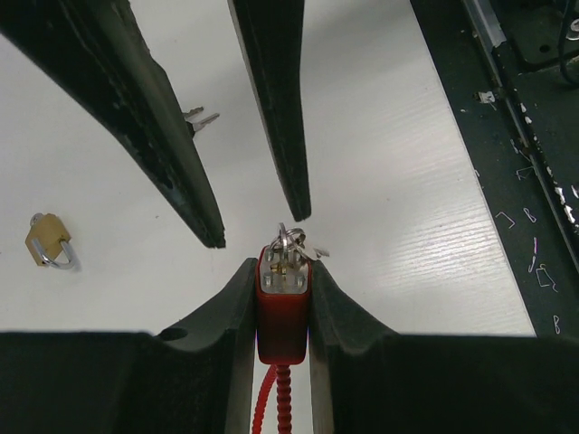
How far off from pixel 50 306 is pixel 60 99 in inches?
10.28

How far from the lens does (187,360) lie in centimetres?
4.4

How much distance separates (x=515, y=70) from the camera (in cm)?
26.5

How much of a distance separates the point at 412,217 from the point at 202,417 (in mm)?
249

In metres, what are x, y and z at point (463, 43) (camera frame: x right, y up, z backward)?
(0.148, 0.154, -0.300)

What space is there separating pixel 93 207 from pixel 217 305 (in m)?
0.370

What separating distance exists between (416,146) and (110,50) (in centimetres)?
26.1

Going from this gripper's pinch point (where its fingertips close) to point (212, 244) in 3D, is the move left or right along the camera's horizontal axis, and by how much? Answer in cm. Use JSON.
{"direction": "left", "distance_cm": 1.8}

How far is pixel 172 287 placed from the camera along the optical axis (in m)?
0.344

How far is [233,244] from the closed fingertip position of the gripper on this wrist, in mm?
185

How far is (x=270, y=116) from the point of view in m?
0.077

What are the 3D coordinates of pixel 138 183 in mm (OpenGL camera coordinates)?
(-166, 42, -380)

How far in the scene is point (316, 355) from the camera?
0.263 feet

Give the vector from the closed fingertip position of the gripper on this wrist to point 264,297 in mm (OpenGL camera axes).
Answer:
(-5, -5, 38)

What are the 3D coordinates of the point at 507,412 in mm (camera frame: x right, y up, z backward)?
(18, -16, -30)

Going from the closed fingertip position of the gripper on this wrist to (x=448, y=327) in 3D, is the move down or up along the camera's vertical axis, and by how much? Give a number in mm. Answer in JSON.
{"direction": "down", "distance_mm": 59}

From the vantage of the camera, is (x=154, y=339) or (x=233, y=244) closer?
(x=154, y=339)

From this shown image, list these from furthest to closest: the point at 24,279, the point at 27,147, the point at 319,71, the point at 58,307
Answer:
the point at 27,147 → the point at 24,279 → the point at 58,307 → the point at 319,71

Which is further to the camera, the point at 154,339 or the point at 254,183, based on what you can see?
the point at 254,183

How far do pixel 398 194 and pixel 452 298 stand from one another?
89 mm

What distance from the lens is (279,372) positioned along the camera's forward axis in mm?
127

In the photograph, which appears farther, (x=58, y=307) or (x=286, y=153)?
(x=58, y=307)

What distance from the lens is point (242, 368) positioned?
0.079 meters

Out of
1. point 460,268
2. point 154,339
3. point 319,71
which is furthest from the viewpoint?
point 319,71

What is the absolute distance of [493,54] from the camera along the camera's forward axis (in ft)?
0.913

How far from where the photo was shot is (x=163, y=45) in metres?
0.402

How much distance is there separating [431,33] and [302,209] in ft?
0.967
